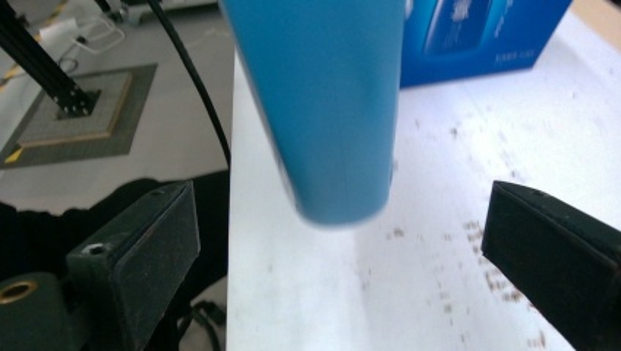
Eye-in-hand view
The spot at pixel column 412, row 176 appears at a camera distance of 33.3 cm.
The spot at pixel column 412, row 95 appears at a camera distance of 40.0 cm.
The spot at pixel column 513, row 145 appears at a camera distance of 34.0 cm.
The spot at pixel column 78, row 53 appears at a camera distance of 199.6 cm.
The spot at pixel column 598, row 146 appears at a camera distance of 32.8 cm.
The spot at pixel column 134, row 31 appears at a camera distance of 208.0 cm.
